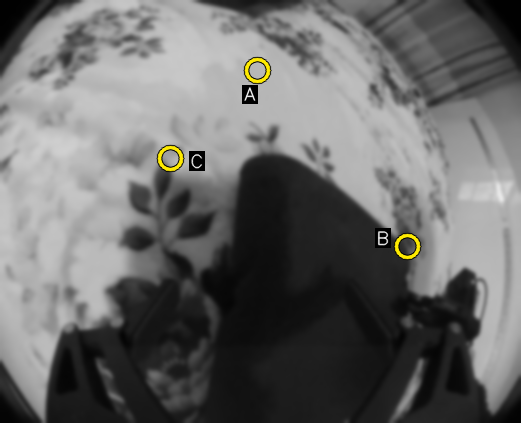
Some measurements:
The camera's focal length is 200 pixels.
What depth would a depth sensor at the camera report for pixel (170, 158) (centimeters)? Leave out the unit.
13.1
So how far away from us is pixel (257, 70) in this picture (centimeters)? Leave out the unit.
18.7
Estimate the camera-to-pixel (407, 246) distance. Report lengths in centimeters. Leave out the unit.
29.8
